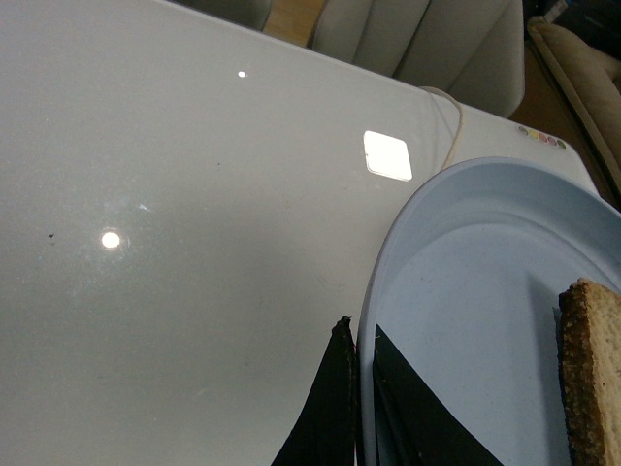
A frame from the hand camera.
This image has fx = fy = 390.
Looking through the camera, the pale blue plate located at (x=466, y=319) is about 134mm away.
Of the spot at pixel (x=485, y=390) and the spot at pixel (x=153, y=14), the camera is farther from the spot at pixel (x=153, y=14).
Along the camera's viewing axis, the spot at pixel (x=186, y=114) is 454mm out.
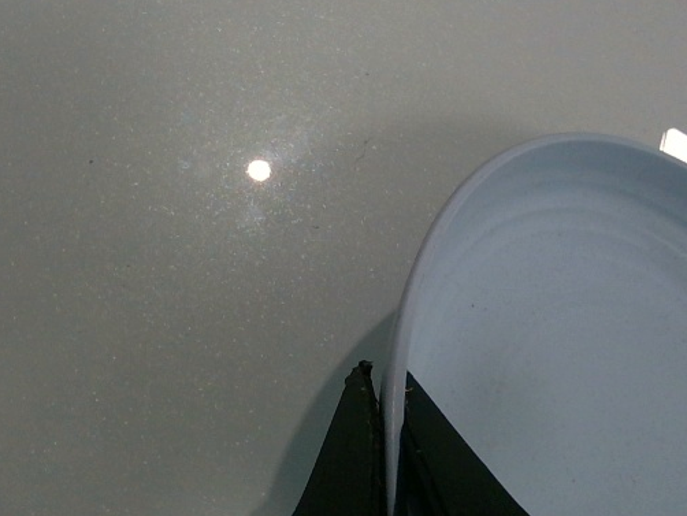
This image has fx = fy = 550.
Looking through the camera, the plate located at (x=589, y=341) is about 149mm away.
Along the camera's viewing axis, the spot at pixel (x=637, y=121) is 221mm out.
